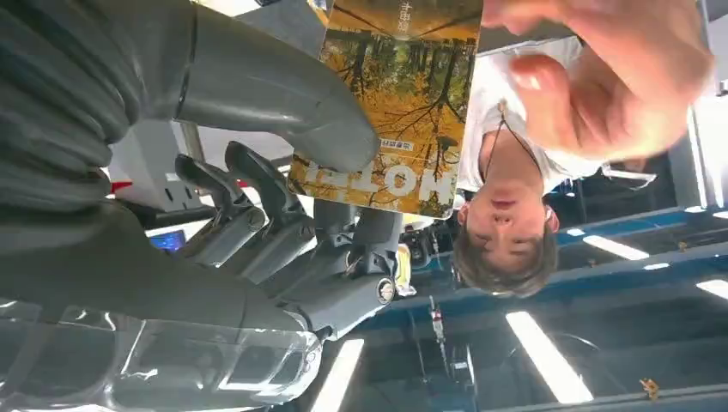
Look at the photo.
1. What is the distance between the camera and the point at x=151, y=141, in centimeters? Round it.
129 cm.
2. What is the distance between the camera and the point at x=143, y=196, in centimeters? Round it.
126 cm.
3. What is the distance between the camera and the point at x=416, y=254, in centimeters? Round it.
225 cm.
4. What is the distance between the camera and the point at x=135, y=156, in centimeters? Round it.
124 cm.
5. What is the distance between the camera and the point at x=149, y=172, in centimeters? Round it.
124 cm.
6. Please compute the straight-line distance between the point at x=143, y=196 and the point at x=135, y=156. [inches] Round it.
5 in.
